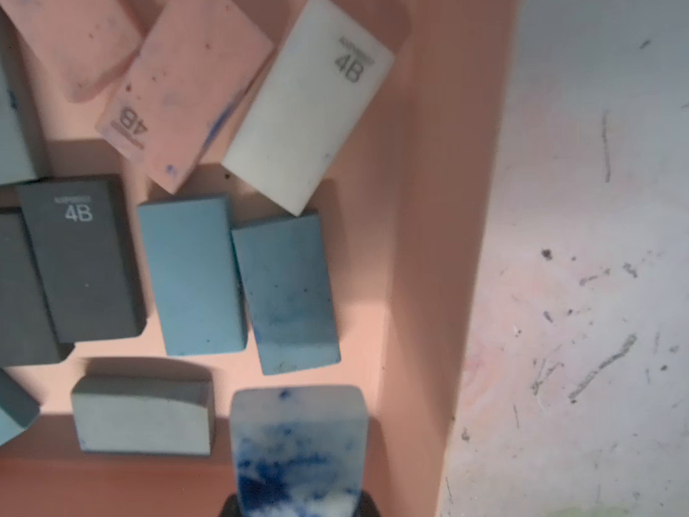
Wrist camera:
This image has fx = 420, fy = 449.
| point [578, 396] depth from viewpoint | 158 mm |
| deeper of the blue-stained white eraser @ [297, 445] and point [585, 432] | Point [585, 432] |
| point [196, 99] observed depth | 102 mm |
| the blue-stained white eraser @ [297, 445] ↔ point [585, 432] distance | 130 mm |
